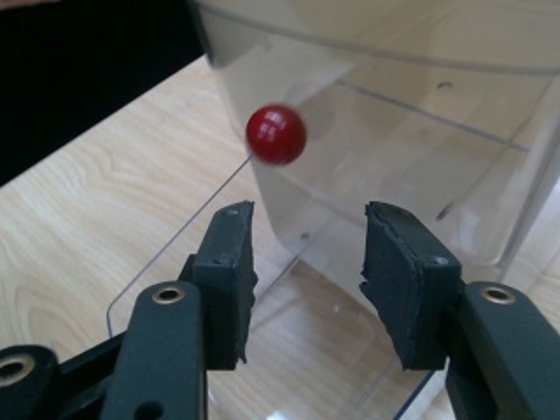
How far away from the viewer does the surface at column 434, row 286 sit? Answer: 0.070 metres
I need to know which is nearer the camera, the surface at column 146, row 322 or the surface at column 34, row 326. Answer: the surface at column 146, row 322
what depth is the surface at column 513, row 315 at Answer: 0.061 metres
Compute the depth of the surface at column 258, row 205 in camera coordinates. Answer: 0.284 metres
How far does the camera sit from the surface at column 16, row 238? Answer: 0.316 metres
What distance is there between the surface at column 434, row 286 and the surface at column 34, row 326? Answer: 0.274 metres
